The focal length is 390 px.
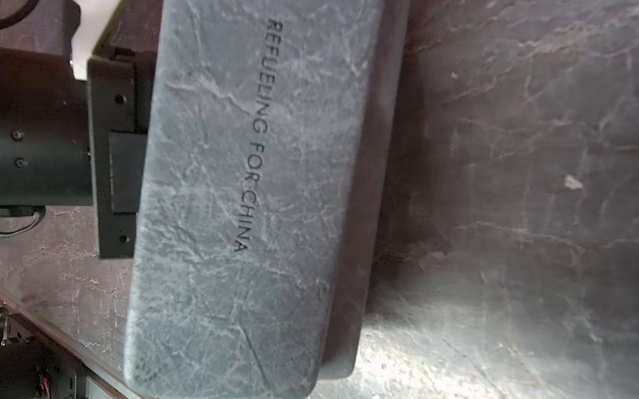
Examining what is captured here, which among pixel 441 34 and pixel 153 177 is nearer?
pixel 153 177

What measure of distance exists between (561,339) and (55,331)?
47.8 cm

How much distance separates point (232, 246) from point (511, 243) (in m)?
0.12

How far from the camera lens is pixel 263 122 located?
0.402 ft

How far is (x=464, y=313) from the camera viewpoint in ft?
0.57

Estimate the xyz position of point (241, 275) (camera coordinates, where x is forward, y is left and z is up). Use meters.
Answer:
(0.120, 0.025, -0.023)

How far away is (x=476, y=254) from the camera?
0.567 feet

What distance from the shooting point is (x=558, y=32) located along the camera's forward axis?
163 mm

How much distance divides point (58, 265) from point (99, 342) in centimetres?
11.1

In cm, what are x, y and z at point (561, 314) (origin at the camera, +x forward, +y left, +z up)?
(15.4, -9.3, -4.2)

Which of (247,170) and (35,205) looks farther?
(35,205)

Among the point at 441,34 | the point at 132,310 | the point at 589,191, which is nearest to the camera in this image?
the point at 132,310

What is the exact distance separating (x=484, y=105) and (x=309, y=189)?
9.4 centimetres

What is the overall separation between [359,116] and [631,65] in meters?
0.10

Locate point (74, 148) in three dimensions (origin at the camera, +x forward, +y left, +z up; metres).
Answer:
(0.143, 0.091, 0.017)

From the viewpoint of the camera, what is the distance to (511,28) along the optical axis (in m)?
0.17

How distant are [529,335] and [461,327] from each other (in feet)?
0.09

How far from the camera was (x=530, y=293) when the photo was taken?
6.32 inches

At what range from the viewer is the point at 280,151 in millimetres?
123

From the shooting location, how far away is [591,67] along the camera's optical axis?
15.6 cm

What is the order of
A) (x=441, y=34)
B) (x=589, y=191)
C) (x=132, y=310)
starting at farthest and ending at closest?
(x=441, y=34) > (x=589, y=191) > (x=132, y=310)

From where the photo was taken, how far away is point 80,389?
0.36 m

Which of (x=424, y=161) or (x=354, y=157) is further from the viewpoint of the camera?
(x=424, y=161)
